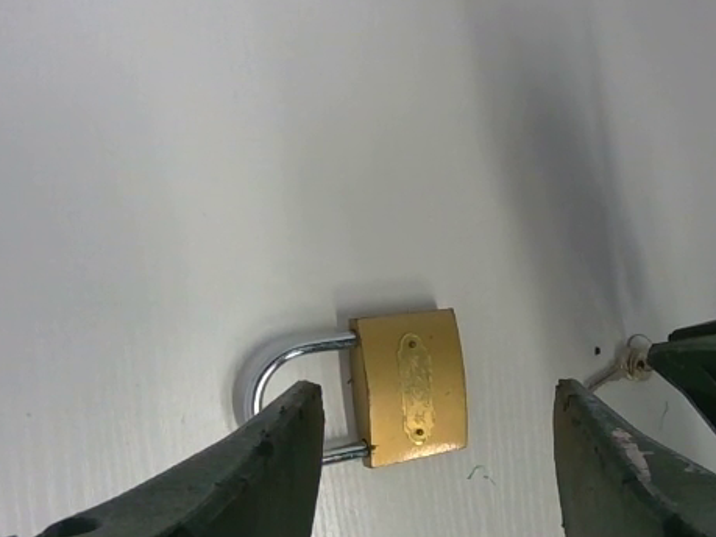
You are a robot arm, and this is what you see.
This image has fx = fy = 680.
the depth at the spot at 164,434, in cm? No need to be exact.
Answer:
~27 cm
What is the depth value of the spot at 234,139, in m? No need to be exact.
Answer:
~0.29 m
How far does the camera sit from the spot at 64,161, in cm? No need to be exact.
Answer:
~27 cm
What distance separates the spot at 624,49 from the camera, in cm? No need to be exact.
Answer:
~39 cm
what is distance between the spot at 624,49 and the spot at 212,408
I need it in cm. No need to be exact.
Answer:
~31 cm
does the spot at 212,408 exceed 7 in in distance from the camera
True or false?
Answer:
true
